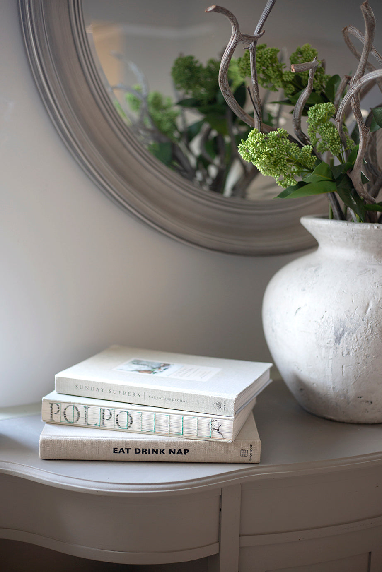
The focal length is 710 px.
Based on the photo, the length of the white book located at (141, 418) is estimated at 255 mm.
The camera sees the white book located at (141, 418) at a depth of 900 mm.
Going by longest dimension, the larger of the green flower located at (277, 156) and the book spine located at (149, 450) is the book spine.
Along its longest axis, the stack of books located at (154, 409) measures 270 mm.
